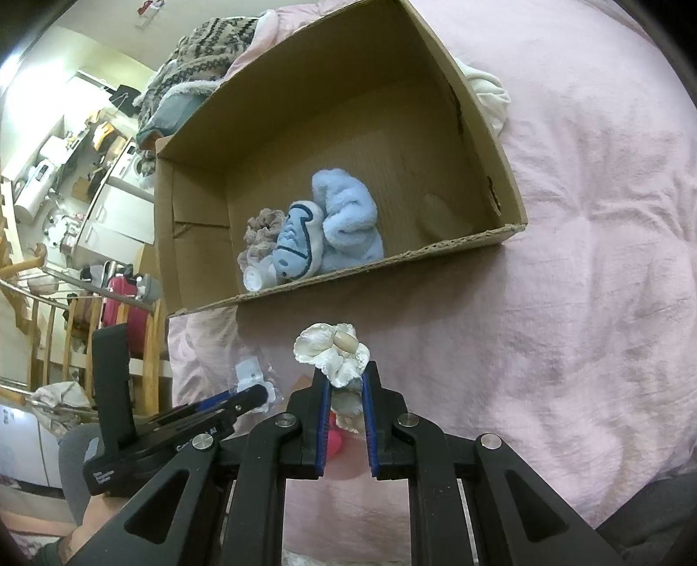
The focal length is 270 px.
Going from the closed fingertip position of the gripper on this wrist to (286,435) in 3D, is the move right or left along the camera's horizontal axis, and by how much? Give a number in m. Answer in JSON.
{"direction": "left", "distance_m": 0.019}

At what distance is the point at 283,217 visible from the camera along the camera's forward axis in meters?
0.260

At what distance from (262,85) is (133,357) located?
1806mm

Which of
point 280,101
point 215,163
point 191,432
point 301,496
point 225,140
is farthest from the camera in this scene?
point 215,163

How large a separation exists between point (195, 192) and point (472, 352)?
318mm

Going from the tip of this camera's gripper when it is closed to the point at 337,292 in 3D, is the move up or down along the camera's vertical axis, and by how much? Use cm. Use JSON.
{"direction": "up", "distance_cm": 4.4}

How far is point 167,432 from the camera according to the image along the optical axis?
130 mm

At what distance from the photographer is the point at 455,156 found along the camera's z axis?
177 millimetres

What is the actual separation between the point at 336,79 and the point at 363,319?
215 millimetres

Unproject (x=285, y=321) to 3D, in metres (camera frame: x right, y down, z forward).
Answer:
(-0.057, 0.018, 0.245)

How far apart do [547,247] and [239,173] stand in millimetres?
330

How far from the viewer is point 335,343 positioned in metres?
0.120

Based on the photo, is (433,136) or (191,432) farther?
(433,136)

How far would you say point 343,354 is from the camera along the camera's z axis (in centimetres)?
11.6

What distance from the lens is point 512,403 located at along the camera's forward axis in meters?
0.126

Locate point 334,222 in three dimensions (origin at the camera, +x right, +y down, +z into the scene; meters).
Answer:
(-0.008, -0.054, 0.177)

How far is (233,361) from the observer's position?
0.265 m

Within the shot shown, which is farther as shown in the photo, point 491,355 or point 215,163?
point 215,163

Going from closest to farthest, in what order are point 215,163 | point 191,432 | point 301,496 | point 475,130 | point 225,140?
1. point 475,130
2. point 191,432
3. point 301,496
4. point 225,140
5. point 215,163

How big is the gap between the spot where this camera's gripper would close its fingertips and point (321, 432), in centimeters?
5.2

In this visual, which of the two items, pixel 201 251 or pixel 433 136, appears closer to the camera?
pixel 433 136

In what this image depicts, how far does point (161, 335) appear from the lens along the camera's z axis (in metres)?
1.335

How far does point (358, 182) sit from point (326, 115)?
12.0 centimetres

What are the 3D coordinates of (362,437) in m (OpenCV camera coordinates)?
(0.011, 0.097, 0.175)

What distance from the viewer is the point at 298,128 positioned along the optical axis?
0.242 m

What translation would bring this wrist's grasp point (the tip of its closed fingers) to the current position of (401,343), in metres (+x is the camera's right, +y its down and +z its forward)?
(0.037, -0.008, 0.052)

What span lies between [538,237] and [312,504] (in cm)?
25.5
